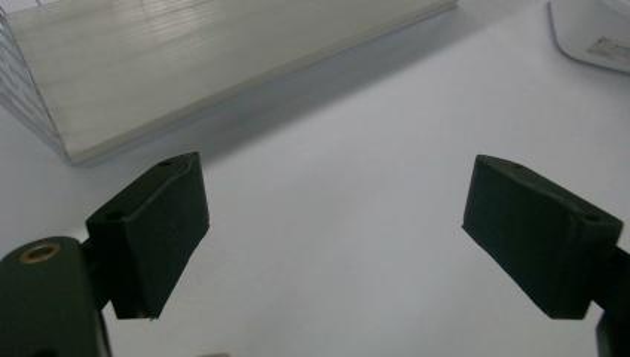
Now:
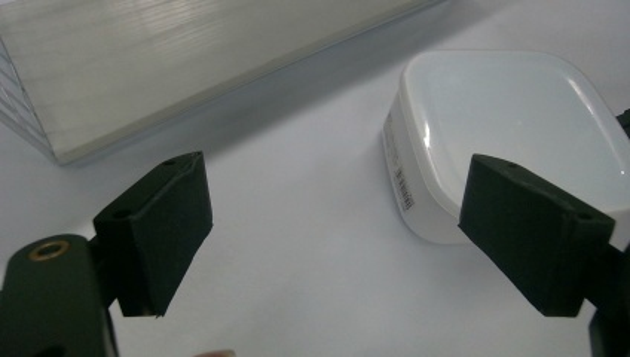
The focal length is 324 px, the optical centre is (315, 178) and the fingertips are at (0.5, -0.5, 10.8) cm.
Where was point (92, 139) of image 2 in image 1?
[104, 140]
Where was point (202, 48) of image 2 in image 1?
[210, 55]
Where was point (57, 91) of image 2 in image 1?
[70, 94]
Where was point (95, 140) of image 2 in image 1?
[106, 141]
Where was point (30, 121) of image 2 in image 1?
[45, 122]
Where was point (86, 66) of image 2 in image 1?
[98, 70]
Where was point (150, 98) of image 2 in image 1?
[159, 102]
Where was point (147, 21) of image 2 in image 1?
[157, 29]
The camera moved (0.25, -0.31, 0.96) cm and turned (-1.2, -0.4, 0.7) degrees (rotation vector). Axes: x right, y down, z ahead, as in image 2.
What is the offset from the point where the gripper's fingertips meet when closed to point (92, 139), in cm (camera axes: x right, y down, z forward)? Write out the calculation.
Same point in image 1: (104, 140)
Lens distortion: small
Without the rotation = (104, 140) rotated by (1.2, 0.4, -0.7) degrees = (106, 136)
Disparity in x = 106 - 92 = 14 px
Pixels from centre = 106 - 315 = -209 px
Depth = (focal length * move right - pixels from centre * move ahead) / disparity = (324 * 0.25 - (-209) * 0.96) / 14 = (81 - (-200.64)) / 14 = 281.64 / 14 = 20.1 cm
Right of the camera ≈ -14.0 cm
Down from the camera ≈ -2.5 cm
From the fingertips = (right, down, depth) - fingertips = (-14.0, -2.5, 20.1) - (0.5, -0.5, 10.8) = (-14.5, -2.0, 9.3) cm
Between the fingers? no
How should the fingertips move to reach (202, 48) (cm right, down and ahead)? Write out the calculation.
Same point in image 1: (210, 55)
Lens distortion: small
Without the rotation = (210, 55) rotated by (1.2, 0.4, -0.7) degrees = (210, 49)
Disparity in x = 210 - 202 = 8 px, too small to triangulate
Estimated depth ≈ 24.8 cm
Right of the camera ≈ -8.7 cm
Down from the camera ≈ -10.1 cm
From the fingertips = (right, down, depth) - fingertips = (-8.7, -10.1, 24.8) - (0.5, -0.5, 10.8) = (-9.2, -9.6, 14.0) cm
Between the fingers? no
